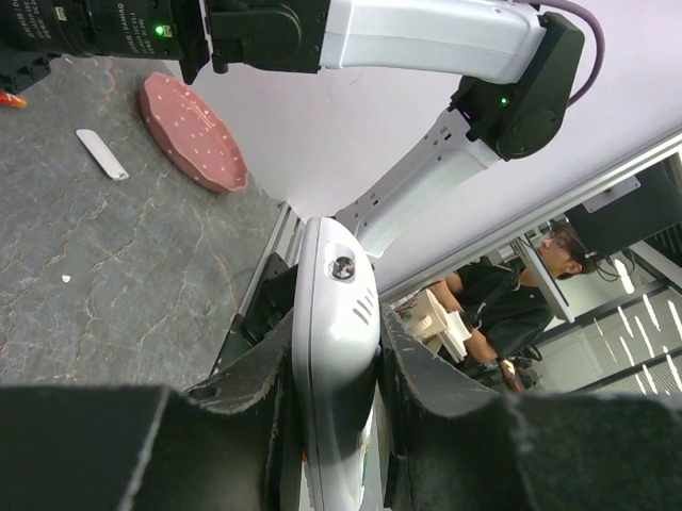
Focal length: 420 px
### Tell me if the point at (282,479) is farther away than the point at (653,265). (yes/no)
no

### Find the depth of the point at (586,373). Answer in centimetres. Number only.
377.7

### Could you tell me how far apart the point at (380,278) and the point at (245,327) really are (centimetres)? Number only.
46.1

